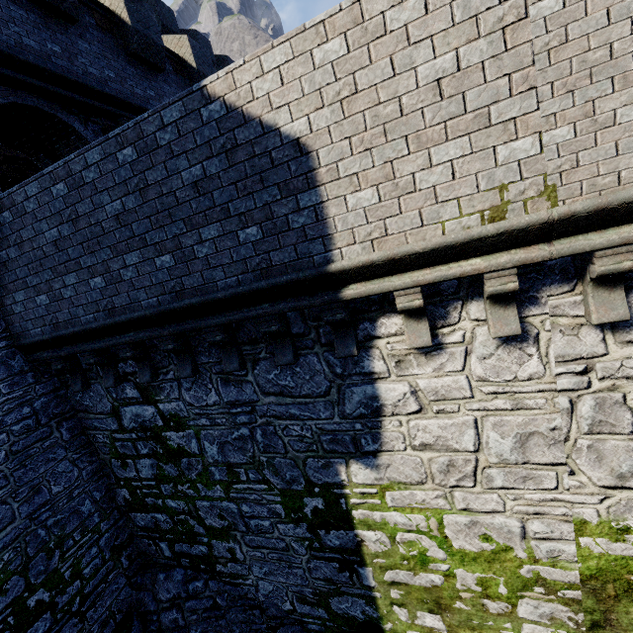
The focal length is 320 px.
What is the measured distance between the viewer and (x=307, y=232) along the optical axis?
3.88 m

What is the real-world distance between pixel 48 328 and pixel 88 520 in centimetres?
451

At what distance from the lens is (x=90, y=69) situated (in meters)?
8.55

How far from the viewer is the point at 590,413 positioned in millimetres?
3906

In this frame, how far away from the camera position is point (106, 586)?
23.7 ft

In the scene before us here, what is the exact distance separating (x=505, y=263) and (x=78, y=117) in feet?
36.0

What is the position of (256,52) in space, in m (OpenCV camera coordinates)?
(-0.66, -2.92, 3.50)

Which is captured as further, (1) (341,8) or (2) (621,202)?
(1) (341,8)

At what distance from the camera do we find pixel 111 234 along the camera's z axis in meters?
4.86

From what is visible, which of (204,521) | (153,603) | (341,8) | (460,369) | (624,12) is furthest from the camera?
(153,603)

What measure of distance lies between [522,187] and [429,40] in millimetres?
1654

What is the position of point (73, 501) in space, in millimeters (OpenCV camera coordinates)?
(-5301, 4049, 6910)

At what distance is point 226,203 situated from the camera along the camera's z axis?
4.11 m

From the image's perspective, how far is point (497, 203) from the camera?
3.19 meters

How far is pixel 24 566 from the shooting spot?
6000 millimetres

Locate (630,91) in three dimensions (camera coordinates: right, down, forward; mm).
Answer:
(2651, -1900, 2672)

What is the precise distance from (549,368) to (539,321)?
2.03ft

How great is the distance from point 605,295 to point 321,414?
3.95m

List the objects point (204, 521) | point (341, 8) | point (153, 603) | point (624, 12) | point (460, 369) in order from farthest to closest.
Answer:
point (153, 603) → point (204, 521) → point (460, 369) → point (341, 8) → point (624, 12)

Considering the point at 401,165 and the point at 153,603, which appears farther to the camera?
the point at 153,603

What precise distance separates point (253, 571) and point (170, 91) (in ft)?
48.7

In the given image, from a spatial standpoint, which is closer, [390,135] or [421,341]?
[390,135]

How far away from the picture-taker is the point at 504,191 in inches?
124
